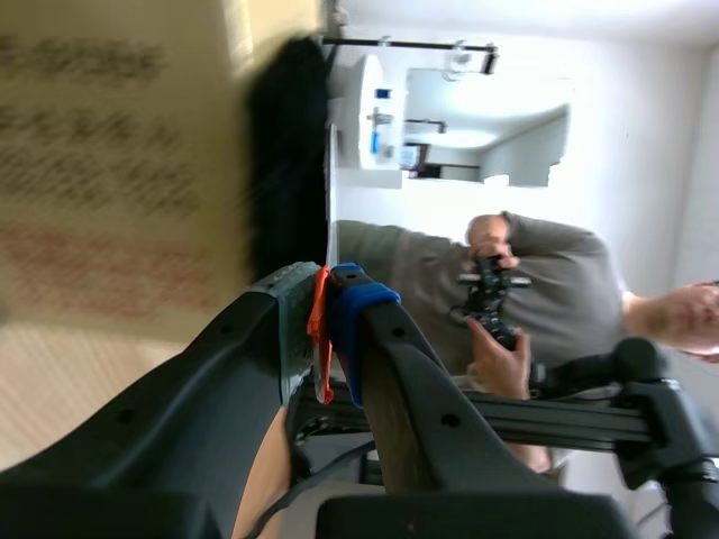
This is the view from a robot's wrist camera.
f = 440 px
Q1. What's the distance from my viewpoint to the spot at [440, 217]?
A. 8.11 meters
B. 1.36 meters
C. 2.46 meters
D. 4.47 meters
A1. C.

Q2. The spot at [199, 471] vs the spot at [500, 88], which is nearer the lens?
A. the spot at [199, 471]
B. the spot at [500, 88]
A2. A.

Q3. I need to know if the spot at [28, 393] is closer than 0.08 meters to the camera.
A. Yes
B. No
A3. B.

